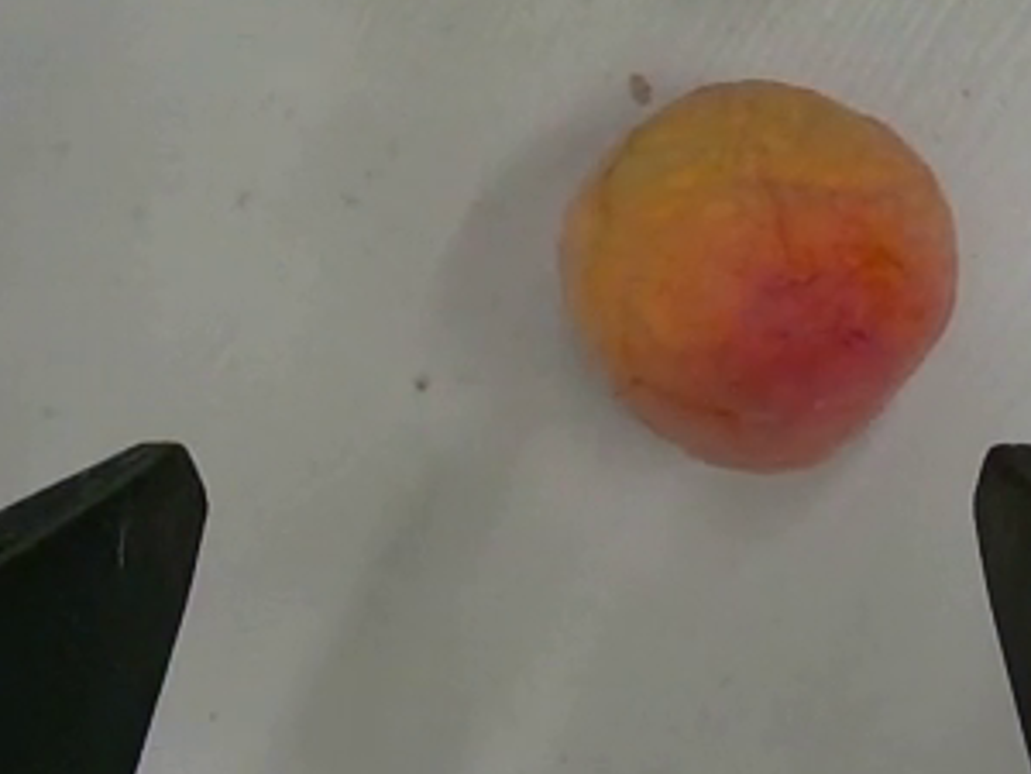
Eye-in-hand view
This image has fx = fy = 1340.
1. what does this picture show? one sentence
It's a wrist-camera view of a peach-like fruit sitting on a whitish surface, with two black gripper fingers coming in at the lower left and lower right.
2. What's the camera depth reading for the orange-red peach at (761, 273)? (Unit: cm) Roughly is fine.
19cm
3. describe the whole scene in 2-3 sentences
A single rounded fruit, yellow-orange with a reddish-pink patch, sits at the upper right on a light grey-white surface. The surface has a few small dark specks and some soft shadows. Two dark gripper fingers are open at the lower left and lower right, and they aren't holding anything.
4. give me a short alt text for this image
A round orange-red fruit on a pale surface, with dark gripper fingers at the edges.
5. how wide the orange-red peach at (761, 273) is? (Unit: cm) Roughly is fine.
6cm
